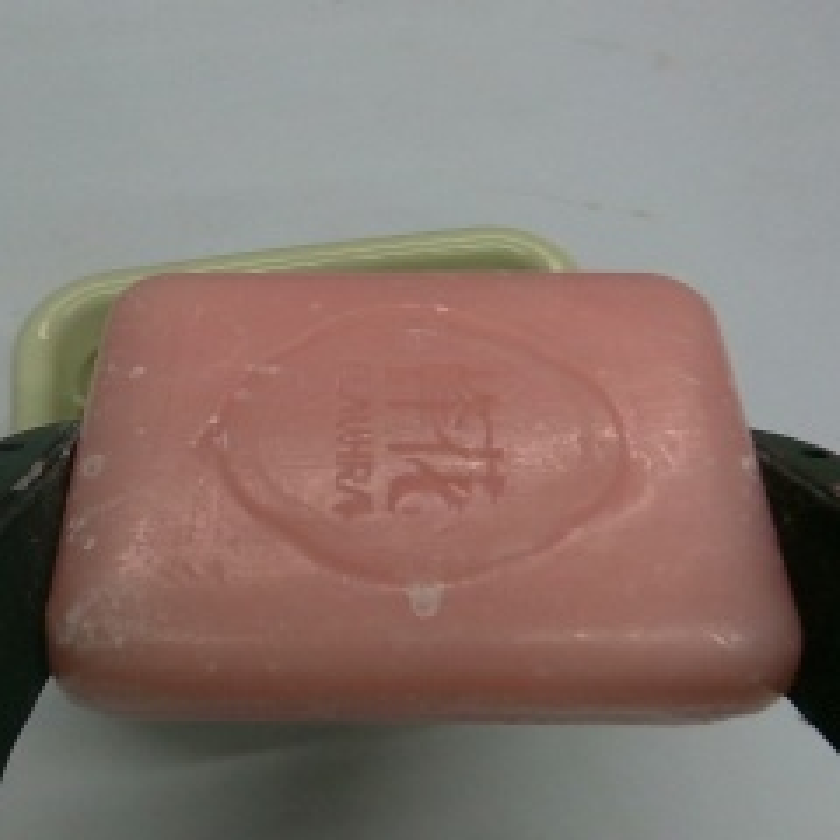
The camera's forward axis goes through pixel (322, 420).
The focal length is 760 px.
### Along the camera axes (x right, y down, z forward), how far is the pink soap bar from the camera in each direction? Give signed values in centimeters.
(1.0, 1.0, 7.9)

